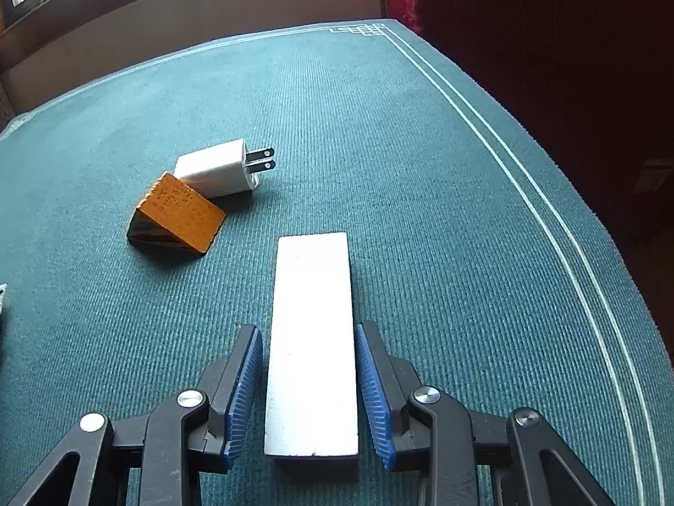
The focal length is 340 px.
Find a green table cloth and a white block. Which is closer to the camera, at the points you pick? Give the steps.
Green table cloth: pixel (487, 275), depth ~ 13.8 cm
White block: pixel (313, 381), depth ~ 10.2 cm
Depths: 10.2 < 13.8
Closer: white block
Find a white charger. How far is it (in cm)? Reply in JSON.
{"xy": [221, 170], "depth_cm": 17.6}
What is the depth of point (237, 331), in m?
0.14
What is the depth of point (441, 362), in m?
0.12
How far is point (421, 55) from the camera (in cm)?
32.3
